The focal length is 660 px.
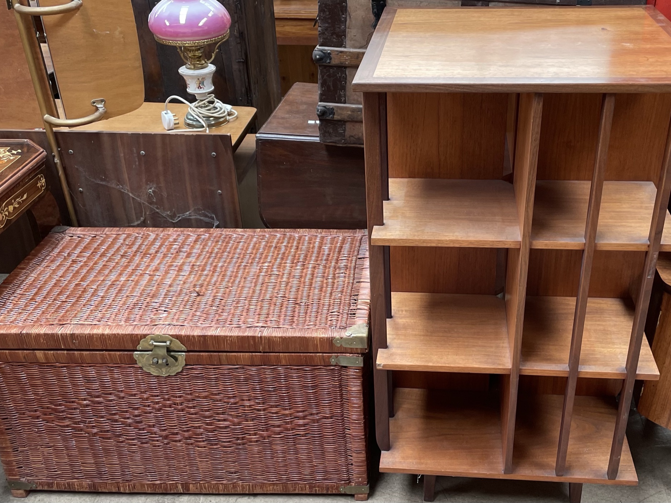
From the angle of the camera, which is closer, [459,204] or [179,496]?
[459,204]

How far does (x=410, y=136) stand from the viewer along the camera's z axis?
161cm

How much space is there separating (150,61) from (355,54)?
1.49 metres

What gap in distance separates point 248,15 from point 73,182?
1.14m

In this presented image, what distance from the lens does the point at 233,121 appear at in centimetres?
234

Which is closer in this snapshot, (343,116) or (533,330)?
(533,330)

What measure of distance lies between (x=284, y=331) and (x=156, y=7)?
120 centimetres

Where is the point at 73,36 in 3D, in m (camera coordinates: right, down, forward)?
(-0.80, -0.66, 2.03)

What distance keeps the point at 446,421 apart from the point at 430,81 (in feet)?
3.18

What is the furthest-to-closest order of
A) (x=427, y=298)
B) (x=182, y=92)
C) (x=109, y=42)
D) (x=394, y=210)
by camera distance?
(x=182, y=92)
(x=109, y=42)
(x=427, y=298)
(x=394, y=210)

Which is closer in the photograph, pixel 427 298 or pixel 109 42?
pixel 427 298

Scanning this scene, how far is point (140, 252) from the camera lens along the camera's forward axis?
203 centimetres

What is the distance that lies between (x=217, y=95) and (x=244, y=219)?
0.69 meters

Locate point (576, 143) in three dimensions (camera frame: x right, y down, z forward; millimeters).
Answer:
(567, -254, 1547)

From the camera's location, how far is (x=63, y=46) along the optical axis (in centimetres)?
202

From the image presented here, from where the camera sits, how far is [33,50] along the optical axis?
2030 millimetres

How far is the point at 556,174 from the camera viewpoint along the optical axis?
158 cm

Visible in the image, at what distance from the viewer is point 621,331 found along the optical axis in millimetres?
1566

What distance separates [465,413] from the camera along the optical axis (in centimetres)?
180

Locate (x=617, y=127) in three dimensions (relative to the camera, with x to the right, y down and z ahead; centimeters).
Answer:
(65, -29, 152)

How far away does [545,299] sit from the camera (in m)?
1.73

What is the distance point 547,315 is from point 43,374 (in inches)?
51.2

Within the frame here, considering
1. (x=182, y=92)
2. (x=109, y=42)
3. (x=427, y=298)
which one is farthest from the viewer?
(x=182, y=92)
